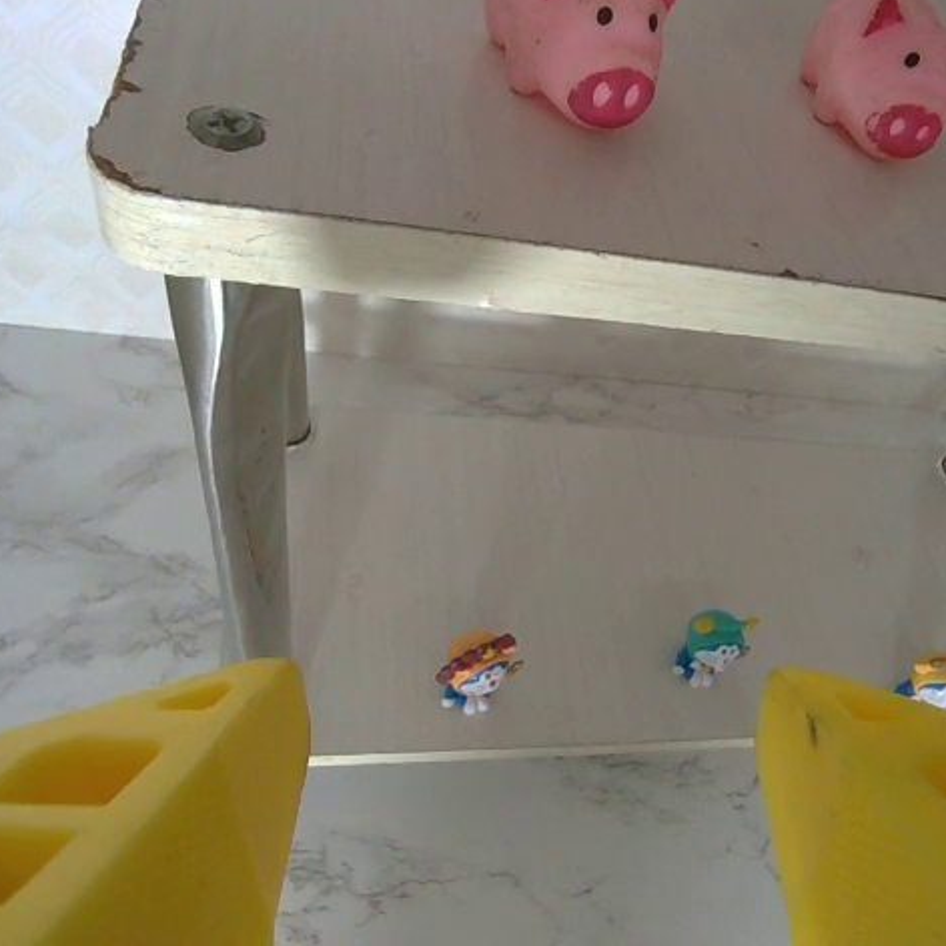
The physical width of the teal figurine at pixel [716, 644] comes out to 2.6 centimetres.
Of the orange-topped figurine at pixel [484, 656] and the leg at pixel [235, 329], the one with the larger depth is the orange-topped figurine.
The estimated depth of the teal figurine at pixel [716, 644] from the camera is 38.0 centimetres.
